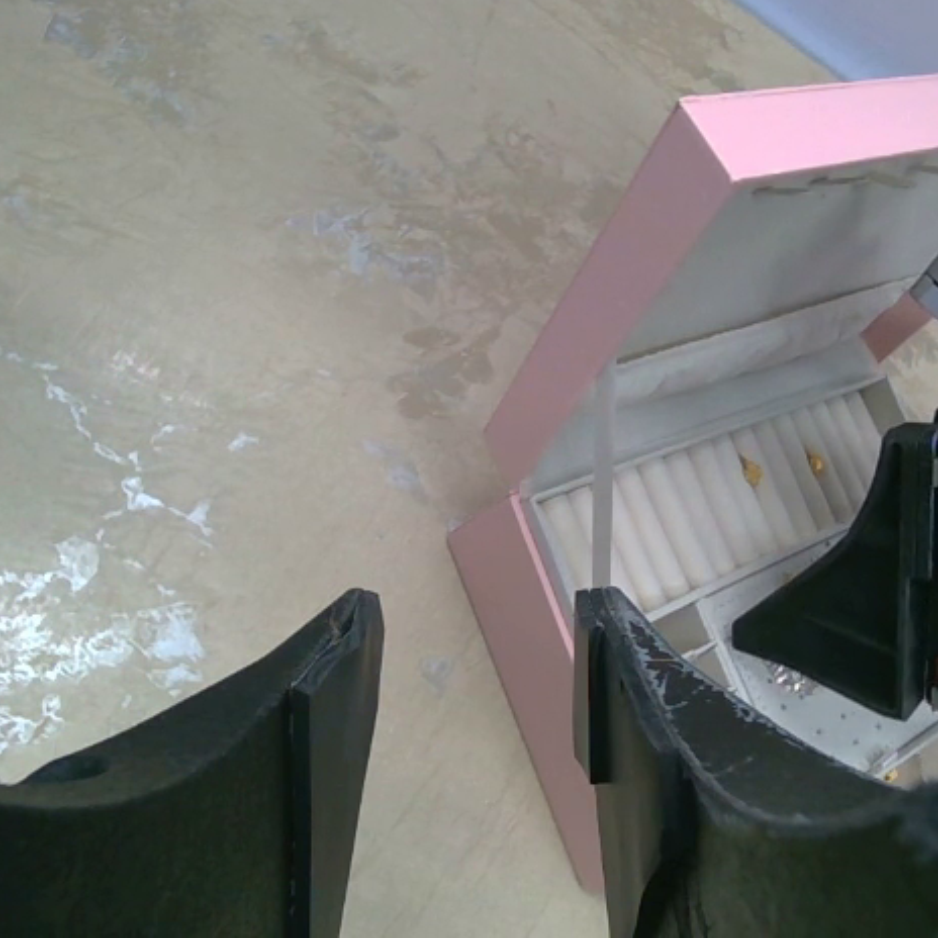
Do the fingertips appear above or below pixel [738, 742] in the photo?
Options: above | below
above
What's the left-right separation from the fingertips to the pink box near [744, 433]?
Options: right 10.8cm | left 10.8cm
right 10.8cm
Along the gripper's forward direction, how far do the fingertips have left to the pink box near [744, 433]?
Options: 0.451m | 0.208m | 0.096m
0.208m
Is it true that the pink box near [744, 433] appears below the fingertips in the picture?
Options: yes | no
no
